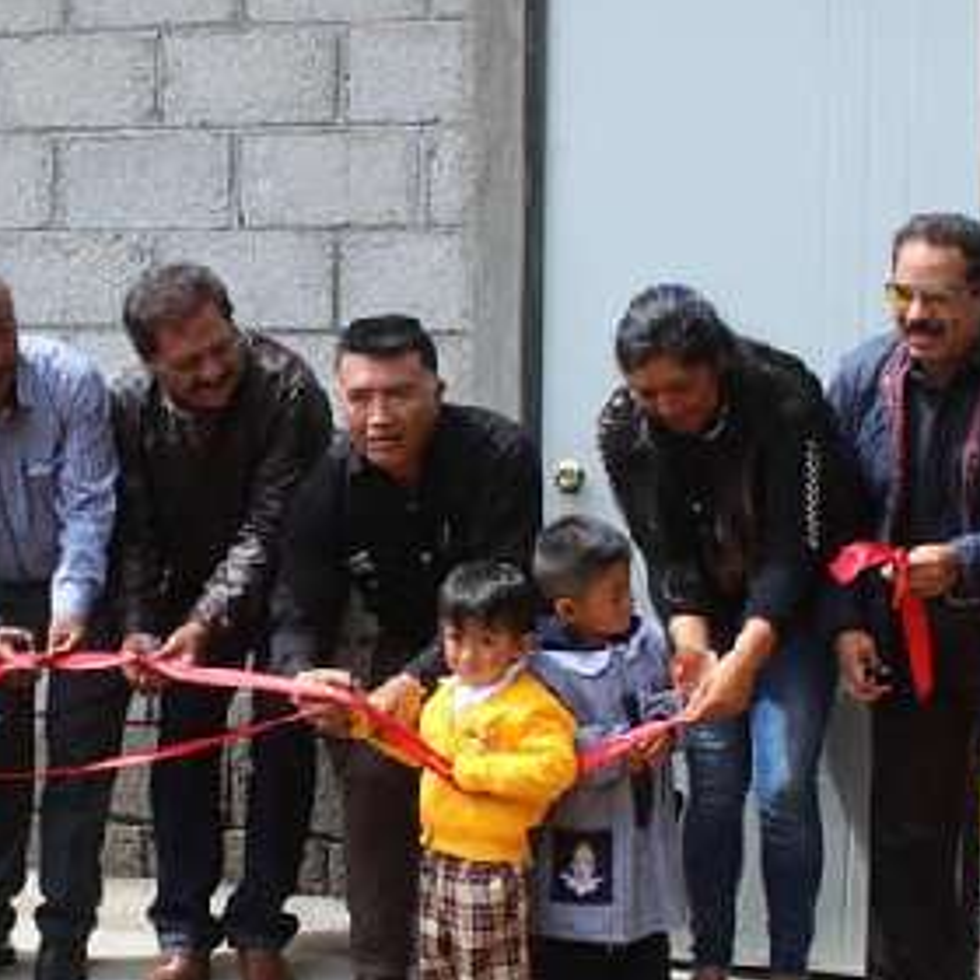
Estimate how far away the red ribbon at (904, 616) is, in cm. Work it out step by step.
Edges: (838, 549), (935, 690)
Actual span: about 35.7 cm
Apparent span = sqrt((935 - 838)^2 + (690 - 549)^2) = 171 px
Focal length: about 2410 px
Distance = focal length * actual span / apparent span = 2410 * 35.7 / 171 = 503.1 cm
